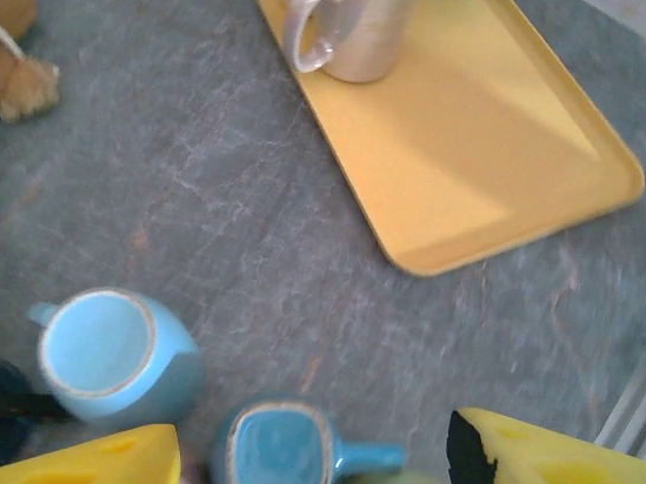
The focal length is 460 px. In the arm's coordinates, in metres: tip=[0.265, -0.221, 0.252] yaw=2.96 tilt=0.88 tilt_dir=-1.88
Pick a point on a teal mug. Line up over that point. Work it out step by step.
Teal mug: pixel (275, 461)
Spot straight below the gripper: (273, 453)
Offset right in the image ≈ 0.002 m
Offset up in the image ≈ -0.003 m
Image right, in the arm's axes = (cos(yaw), sin(yaw)) = (cos(2.96), sin(2.96)) = (-0.984, 0.181)
Image up, in the arm's axes = (-sin(yaw), cos(yaw)) = (-0.181, -0.984)
Move = offset right × image right + offset up × image up = 0.002 × (-0.984, 0.181) + (-0.003) × (-0.181, -0.984) = (-0.001, 0.003) m
New position = tip + move = (0.265, -0.221) + (-0.001, 0.003) = (0.264, -0.218) m
Distance to move = √((-0.001)² + 0.003²) = 0.003 m
Lined up before the move (within 0.02 m)? 0.003 < 0.02, so yes
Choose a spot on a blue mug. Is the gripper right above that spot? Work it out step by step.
Blue mug: pixel (113, 360)
Spot straight below the gripper: (273, 453)
Offset right in the image ≈ -0.080 m
Offset up in the image ≈ 0.043 m
Image right, in the arm's axes = (cos(yaw), sin(yaw)) = (cos(2.96), sin(2.96)) = (-0.984, 0.181)
Image up, in the arm's axes = (-sin(yaw), cos(yaw)) = (-0.181, -0.984)
Move = offset right × image right + offset up × image up = -0.080 × (-0.984, 0.181) + 0.043 × (-0.181, -0.984) = (0.071, -0.057) m
New position = tip + move = (0.265, -0.221) + (0.071, -0.057) = (0.336, -0.278) m
Distance to move = √(0.071² + (-0.057)²) = 0.091 m
Lined up (within 0.02 m)? 0.091 ≥ 0.02, so no
